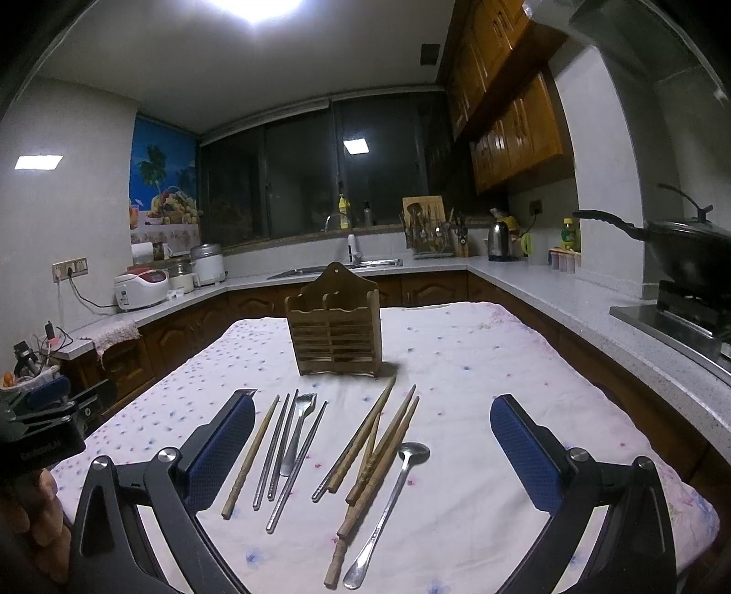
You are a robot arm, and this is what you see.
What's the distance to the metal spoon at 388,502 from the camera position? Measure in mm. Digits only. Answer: 202
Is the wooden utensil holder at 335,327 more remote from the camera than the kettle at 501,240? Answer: No.
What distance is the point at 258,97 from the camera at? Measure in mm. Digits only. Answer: 1560
